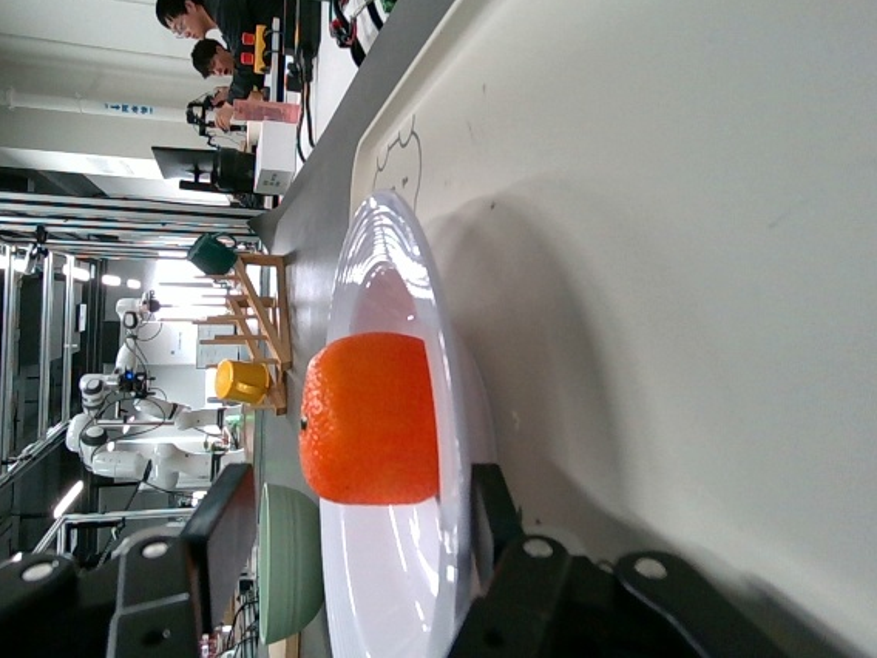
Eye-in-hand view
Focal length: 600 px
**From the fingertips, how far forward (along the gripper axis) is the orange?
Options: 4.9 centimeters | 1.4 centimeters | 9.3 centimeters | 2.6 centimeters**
4.9 centimeters

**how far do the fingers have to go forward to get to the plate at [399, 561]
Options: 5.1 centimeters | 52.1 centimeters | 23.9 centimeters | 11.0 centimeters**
11.0 centimeters

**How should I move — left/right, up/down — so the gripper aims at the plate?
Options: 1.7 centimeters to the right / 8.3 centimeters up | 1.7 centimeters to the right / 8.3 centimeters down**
1.7 centimeters to the right / 8.3 centimeters down

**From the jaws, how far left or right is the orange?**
0.4 centimeters to the right.

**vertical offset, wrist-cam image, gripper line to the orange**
1.4 centimeters up.

